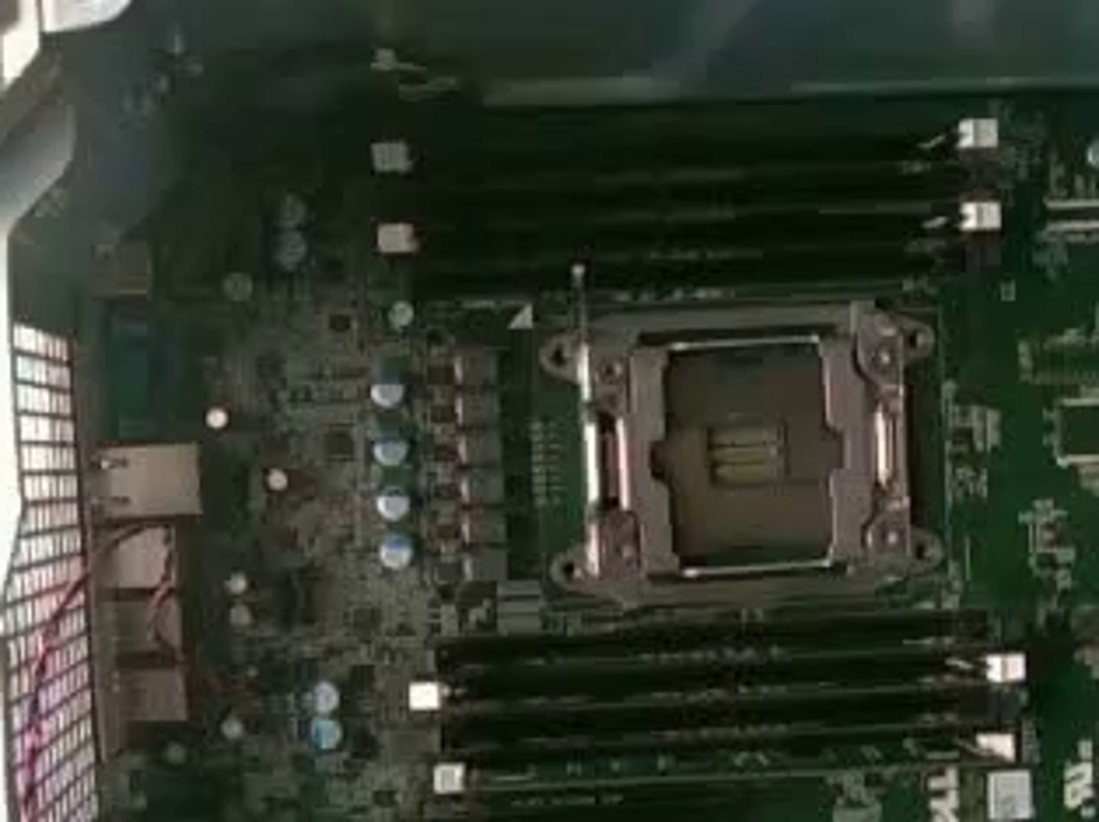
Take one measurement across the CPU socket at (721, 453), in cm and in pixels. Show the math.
Physical size ≈ 8.3 cm
Endpoints: (591, 460), (909, 444)
Apparent size = √((909 − 591)² + (460 − 444)²) = 318 px
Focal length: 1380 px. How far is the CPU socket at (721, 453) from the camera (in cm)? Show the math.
Distance from the camera = focal length × physical size / apparent size = 1380 × 8.3 / 318 = 36.0 cm
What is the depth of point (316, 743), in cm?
35.5
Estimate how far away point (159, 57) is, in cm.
27.7
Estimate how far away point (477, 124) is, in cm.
35.0
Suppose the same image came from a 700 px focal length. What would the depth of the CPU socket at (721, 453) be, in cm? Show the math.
Distance from the camera = focal length × physical size / apparent size = 700 × 8.3 / 318 = 18.3 cm
